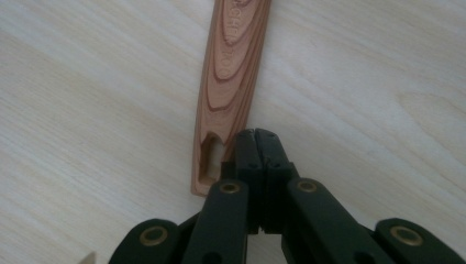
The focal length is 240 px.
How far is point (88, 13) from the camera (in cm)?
11.9
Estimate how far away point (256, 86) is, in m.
0.12
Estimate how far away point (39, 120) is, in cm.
12.5
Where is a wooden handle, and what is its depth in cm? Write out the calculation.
Pixel: (239, 24)
Edges: (200, 91), (251, 100)
Span in pixels = √((251 − 200)² + (100 − 91)²) = 52 px
Physical span ≈ 2.3 cm
Distance = focal length × physical span / span in pixels = 240 × 2.3 / 52 = 10.6 cm
